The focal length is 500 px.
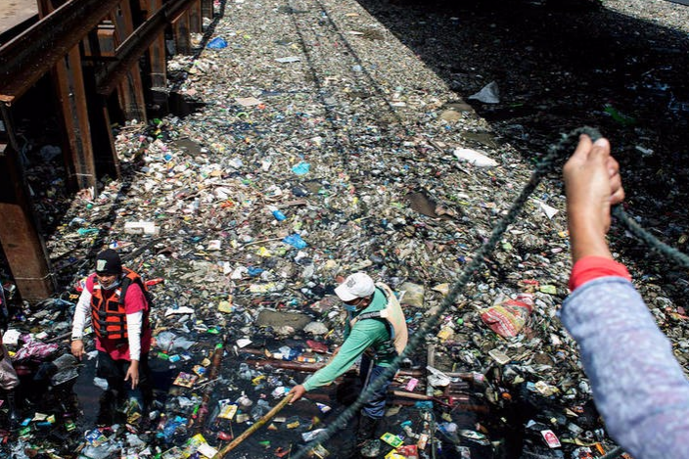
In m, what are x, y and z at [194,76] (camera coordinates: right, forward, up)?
(-3.01, 9.87, 3.06)

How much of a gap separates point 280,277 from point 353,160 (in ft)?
8.99

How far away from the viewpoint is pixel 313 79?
397 inches

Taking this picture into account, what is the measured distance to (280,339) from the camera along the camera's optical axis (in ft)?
14.9

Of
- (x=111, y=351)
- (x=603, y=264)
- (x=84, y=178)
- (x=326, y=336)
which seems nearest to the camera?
(x=603, y=264)

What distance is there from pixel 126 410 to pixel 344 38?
11.2 metres

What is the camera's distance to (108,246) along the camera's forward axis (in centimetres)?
533

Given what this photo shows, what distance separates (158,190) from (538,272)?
4633 millimetres

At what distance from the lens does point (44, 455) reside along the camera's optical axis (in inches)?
134

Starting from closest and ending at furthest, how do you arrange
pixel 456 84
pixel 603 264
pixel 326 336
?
pixel 603 264 < pixel 326 336 < pixel 456 84

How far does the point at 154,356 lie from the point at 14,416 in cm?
108

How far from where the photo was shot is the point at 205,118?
828cm

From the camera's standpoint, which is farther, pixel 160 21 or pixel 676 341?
pixel 160 21

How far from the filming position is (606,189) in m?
1.20

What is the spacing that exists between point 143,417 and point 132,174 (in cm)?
381

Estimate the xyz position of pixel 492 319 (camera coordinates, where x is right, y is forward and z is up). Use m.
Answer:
(1.37, 4.80, -0.84)

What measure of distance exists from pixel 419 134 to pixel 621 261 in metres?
3.60

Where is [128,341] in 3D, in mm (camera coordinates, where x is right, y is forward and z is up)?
(-1552, 3536, -800)

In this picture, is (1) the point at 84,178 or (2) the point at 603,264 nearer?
(2) the point at 603,264

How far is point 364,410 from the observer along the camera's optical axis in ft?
12.6

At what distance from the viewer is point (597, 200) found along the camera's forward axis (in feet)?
3.93

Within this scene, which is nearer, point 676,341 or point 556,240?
point 676,341

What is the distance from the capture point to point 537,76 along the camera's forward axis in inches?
435
